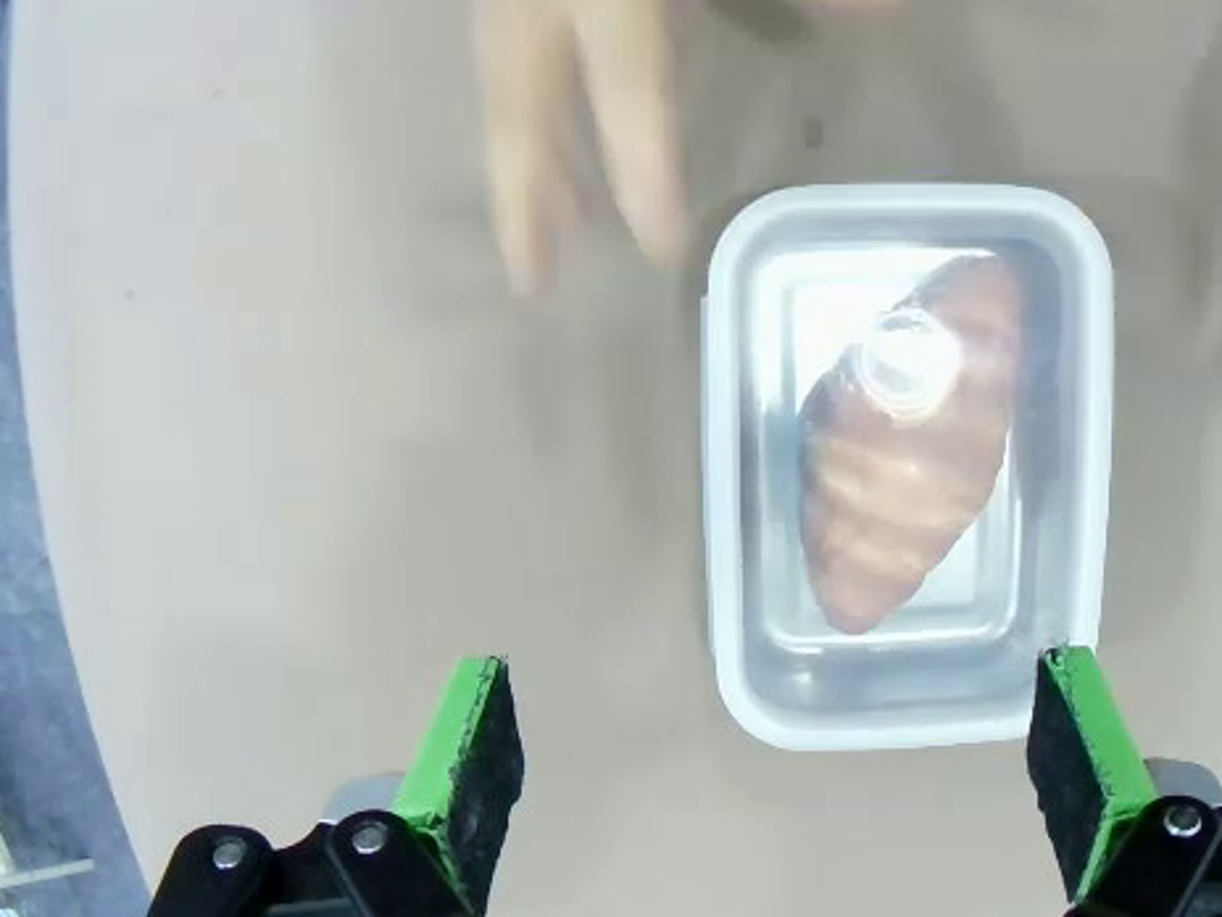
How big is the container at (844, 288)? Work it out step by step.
Physical size ≈ 22.1 cm
Opposite edges: (908, 185), (908, 747)
Size in the image = 747 - 185 = 562 px
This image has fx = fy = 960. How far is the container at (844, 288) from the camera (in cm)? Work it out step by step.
Depth = focal length · physical size / size in the image = 960 · 22.1 / 562 = 37.8 cm
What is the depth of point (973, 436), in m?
0.320
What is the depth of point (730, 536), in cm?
36.4
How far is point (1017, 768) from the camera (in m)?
0.382
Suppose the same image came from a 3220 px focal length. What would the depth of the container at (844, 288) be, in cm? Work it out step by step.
Depth = focal length · physical size / size in the image = 3220 · 22.1 / 562 = 126.6 cm
